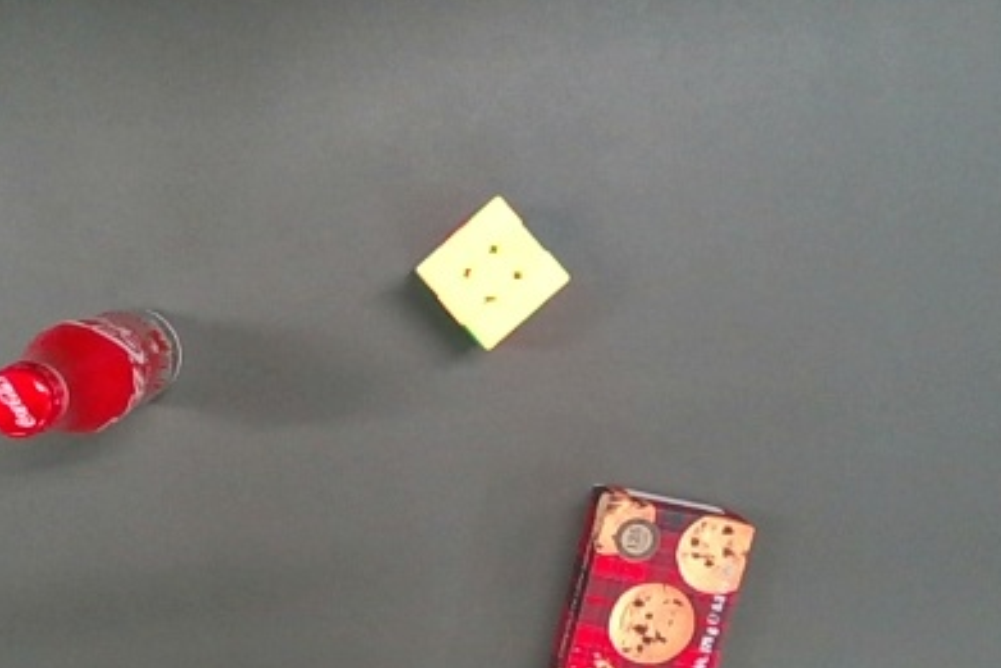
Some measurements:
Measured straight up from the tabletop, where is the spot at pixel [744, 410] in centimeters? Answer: Its height is 0.0 centimeters.
